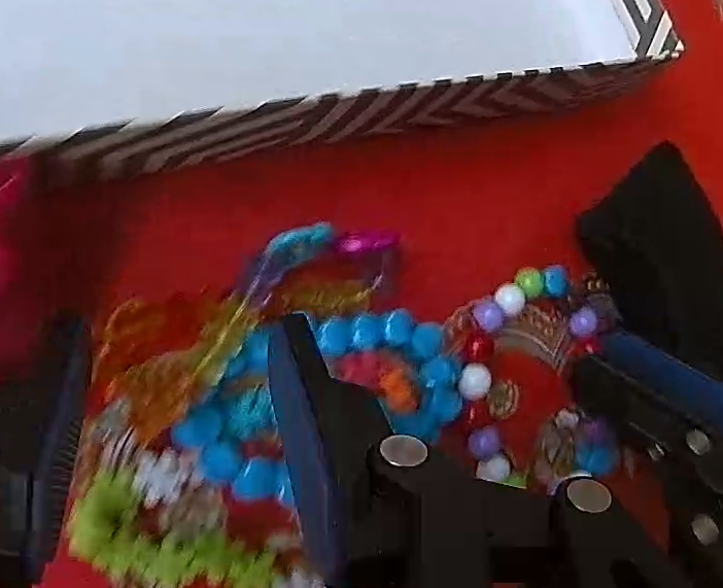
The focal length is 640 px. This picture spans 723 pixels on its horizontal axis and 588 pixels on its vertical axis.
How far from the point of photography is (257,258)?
144 mm

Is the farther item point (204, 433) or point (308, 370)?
point (204, 433)

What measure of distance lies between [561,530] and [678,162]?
0.168 meters

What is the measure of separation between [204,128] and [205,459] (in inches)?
2.84

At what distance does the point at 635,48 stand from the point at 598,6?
0.93 inches

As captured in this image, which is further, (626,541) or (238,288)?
(238,288)

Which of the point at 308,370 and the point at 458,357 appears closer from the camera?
the point at 308,370

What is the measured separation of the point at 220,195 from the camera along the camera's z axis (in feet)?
0.514

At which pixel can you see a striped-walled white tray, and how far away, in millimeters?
(391, 112), 154 millimeters

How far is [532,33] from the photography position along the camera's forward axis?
0.213m

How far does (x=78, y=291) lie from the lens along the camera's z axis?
0.140 meters

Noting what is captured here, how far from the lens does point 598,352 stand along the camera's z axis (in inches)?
7.22

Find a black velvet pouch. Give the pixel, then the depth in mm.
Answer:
(669, 251), 190 mm

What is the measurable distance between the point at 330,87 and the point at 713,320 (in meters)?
0.148

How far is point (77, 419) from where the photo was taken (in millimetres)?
93

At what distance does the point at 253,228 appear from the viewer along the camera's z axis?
0.523 ft

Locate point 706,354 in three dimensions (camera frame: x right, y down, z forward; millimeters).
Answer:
(118, 25, 192)

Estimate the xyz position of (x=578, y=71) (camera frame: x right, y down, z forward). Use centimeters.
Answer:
(6.6, -5.9, 16.9)

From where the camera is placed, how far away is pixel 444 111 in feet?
0.550
